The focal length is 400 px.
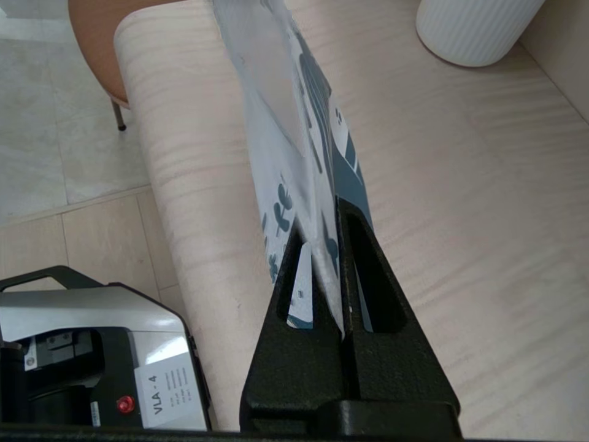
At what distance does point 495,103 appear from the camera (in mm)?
342

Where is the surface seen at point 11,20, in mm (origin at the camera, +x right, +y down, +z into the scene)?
(-1020, -723, 1413)

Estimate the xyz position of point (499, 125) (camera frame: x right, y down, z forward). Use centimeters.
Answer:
(17.3, -8.0, 33.1)

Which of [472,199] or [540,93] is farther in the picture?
[540,93]

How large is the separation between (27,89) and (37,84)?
0.111 feet

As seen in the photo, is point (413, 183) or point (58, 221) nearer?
point (413, 183)

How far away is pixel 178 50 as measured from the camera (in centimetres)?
33.1

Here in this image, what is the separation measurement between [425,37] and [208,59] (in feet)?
0.64

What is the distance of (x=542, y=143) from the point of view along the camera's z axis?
12.84 inches

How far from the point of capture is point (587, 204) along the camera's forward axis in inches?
11.88

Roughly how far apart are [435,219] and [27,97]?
1.42m

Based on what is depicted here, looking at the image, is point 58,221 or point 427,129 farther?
point 58,221

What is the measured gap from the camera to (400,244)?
273 millimetres

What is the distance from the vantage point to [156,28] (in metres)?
0.34

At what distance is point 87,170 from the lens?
3.774 ft

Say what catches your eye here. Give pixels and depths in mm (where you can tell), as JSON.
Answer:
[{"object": "bag", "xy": [292, 123]}, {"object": "ribbed white mug", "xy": [470, 31], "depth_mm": 322}]

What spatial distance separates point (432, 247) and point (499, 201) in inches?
2.77

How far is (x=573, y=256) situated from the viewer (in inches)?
11.01
